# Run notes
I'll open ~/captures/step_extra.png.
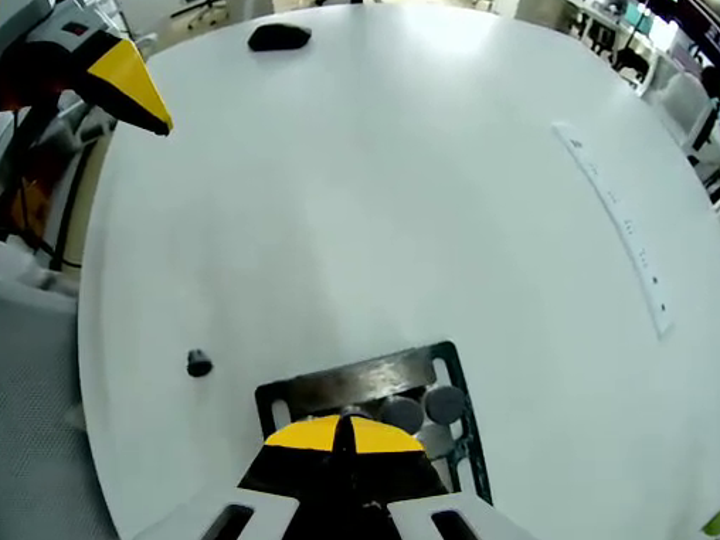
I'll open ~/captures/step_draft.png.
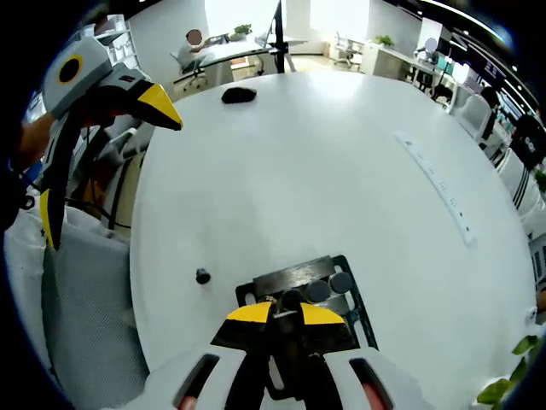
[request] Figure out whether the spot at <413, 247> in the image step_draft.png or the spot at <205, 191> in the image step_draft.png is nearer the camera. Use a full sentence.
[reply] Of the two, the spot at <205, 191> in the image step_draft.png and the spot at <413, 247> in the image step_draft.png, the one nearest the camera is the spot at <413, 247> in the image step_draft.png.
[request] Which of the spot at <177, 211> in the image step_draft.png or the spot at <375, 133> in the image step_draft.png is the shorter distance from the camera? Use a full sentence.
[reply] From the camera's viewpoint, the closer of the spot at <177, 211> in the image step_draft.png and the spot at <375, 133> in the image step_draft.png is the spot at <177, 211> in the image step_draft.png.
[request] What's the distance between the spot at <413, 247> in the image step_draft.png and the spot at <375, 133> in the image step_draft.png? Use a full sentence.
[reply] The segment joining the spot at <413, 247> in the image step_draft.png and the spot at <375, 133> in the image step_draft.png has a length of 10.1 inches.
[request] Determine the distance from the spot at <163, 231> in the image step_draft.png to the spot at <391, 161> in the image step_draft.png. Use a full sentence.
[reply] The distance of the spot at <163, 231> in the image step_draft.png from the spot at <391, 161> in the image step_draft.png is about 16.2 inches.
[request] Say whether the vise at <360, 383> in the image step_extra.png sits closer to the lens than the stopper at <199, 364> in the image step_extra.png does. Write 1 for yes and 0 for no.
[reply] 1
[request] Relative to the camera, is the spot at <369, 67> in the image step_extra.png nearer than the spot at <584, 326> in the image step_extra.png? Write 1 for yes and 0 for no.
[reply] 0
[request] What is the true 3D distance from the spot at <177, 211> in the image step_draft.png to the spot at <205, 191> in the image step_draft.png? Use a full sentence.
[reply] A string stretched from the spot at <177, 211> in the image step_draft.png to the spot at <205, 191> in the image step_draft.png would measure 2.2 inches.
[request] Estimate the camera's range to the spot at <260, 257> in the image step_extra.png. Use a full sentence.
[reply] Looking through the camera, the spot at <260, 257> in the image step_extra.png is about 8.5 inches away.
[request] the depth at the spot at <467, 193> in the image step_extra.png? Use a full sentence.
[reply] The distance between the lens and the spot at <467, 193> in the image step_extra.png is 9.8 inches.
